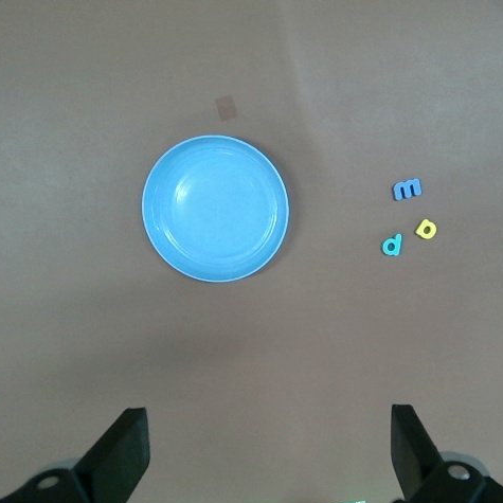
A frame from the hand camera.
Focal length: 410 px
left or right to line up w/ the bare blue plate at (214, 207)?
Pretty sure it's left.
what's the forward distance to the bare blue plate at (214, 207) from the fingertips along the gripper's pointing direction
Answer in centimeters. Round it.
41 centimeters.
